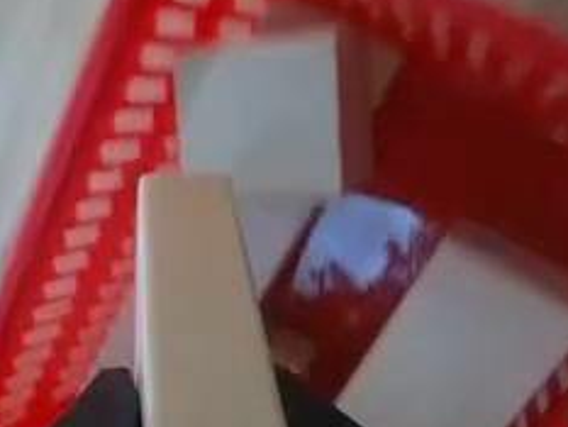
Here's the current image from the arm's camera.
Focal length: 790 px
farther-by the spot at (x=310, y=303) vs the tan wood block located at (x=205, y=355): 108 mm
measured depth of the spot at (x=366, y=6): 146 mm
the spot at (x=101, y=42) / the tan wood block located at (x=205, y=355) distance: 73 mm
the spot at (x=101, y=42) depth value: 140 mm
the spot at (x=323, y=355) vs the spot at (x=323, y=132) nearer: the spot at (x=323, y=132)
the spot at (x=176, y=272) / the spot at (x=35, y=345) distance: 87 mm
